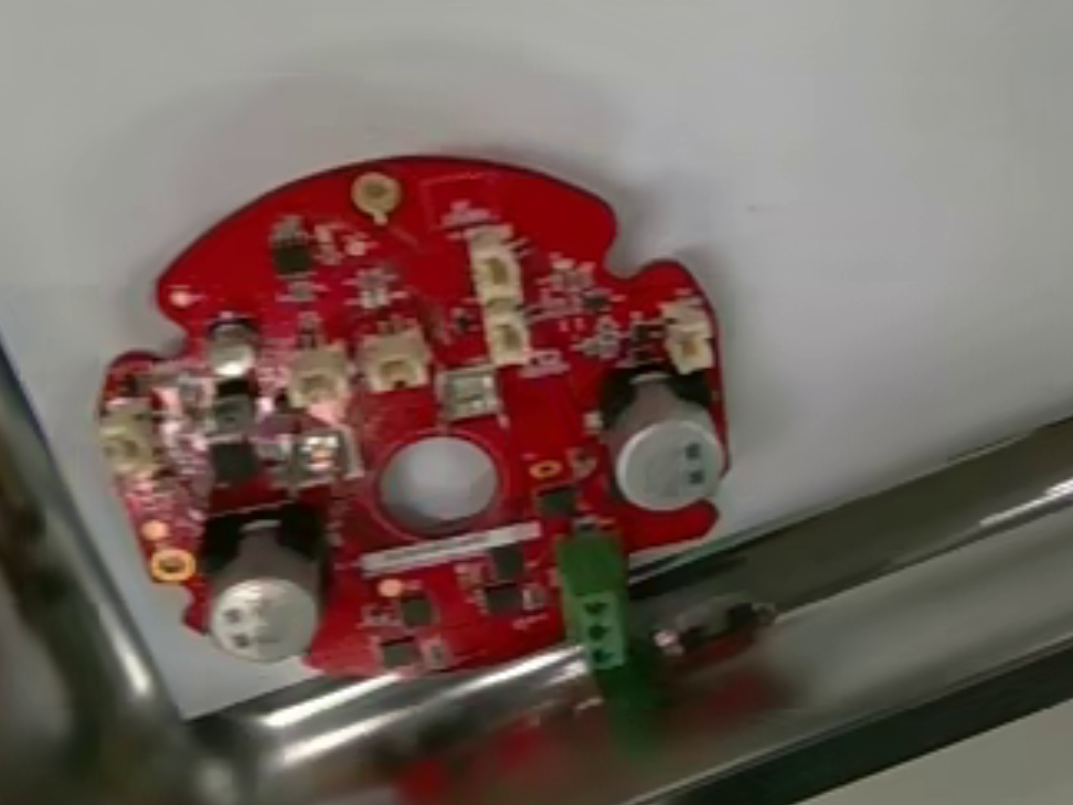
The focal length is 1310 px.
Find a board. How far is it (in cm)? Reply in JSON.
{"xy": [422, 435], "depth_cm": 19.6}
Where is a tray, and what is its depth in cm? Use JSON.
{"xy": [978, 505], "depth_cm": 22.3}
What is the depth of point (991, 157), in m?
0.21
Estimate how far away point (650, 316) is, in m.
0.20
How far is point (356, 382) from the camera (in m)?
0.19
